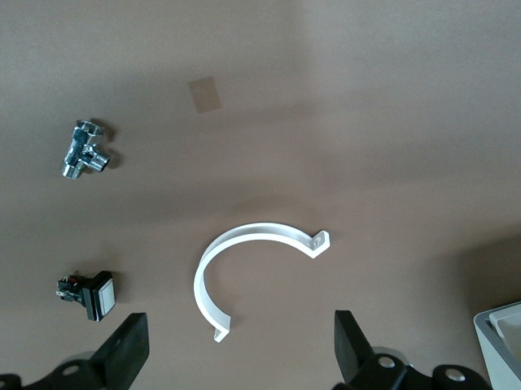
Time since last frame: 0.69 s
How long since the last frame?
0.69 s
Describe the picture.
A shiny metal fitting, a small black part with a pale face and a white curved plastic piece lie on a beige surface, with black gripper fingers at the bottom and part of a pale object at the right edge.
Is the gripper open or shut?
The gripper is open.
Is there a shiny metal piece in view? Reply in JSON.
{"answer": "yes"}
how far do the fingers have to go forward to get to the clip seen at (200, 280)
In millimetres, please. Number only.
204
